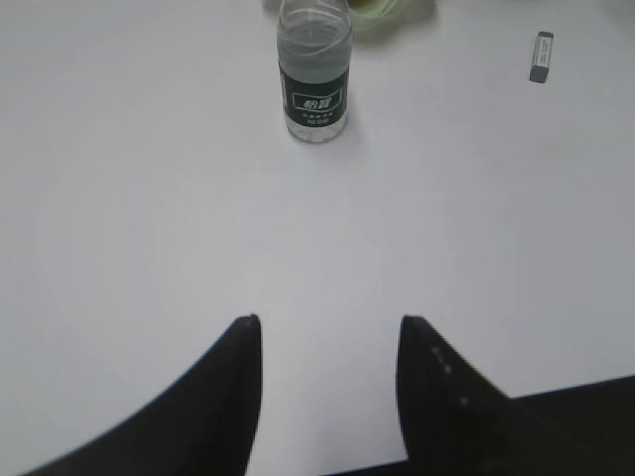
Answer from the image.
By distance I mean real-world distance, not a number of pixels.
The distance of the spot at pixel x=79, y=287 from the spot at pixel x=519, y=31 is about 19.6 inches.
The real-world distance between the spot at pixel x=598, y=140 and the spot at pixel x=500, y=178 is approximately 4.1 inches.
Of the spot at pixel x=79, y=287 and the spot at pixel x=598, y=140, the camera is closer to the spot at pixel x=79, y=287.
